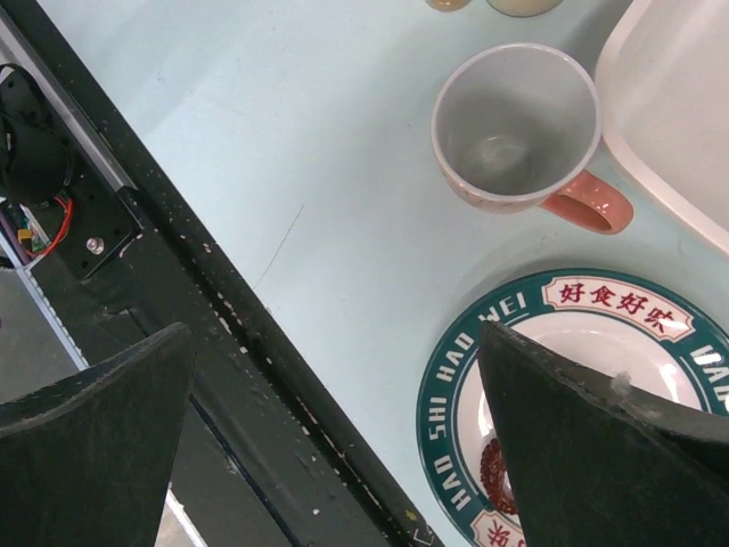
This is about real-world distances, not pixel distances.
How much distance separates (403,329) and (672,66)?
24.8cm

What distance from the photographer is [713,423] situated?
0.076 metres

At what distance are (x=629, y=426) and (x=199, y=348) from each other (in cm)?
34.8

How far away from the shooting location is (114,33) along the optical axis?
16.34 inches

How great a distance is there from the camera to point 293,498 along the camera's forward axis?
14.02 inches

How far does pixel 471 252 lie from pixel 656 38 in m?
0.178

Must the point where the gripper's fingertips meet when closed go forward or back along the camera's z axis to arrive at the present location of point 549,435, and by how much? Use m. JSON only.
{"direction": "back", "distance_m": 0.047}

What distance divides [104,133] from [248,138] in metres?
0.142

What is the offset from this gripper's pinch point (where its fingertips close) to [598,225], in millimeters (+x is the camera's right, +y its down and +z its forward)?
(139, -45, 131)

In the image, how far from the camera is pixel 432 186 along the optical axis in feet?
1.166

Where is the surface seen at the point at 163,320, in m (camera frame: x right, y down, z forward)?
(-0.162, 0.038, 0.384)

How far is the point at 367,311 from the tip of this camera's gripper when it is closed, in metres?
0.210

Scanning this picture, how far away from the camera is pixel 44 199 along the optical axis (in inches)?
15.19

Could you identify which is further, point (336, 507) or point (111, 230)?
point (111, 230)

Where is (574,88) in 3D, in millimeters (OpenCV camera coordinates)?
(105, -93, 251)

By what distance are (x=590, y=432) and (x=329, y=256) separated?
290mm

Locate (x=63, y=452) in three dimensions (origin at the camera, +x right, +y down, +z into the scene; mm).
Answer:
(-49, 29, 75)

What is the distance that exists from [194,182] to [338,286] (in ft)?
0.487

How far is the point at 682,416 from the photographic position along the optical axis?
0.260 ft

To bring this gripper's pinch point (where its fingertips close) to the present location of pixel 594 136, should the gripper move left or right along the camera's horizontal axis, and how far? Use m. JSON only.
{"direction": "right", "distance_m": 0.119}

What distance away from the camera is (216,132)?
15.37 inches

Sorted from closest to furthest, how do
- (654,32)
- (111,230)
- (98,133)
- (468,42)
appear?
(654,32), (468,42), (111,230), (98,133)

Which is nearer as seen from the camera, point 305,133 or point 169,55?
point 305,133

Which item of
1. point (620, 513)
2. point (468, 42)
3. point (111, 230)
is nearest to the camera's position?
point (620, 513)

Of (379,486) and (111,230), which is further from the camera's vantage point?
(111,230)

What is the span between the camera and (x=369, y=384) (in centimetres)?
35.6

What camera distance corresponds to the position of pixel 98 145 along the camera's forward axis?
41.1cm
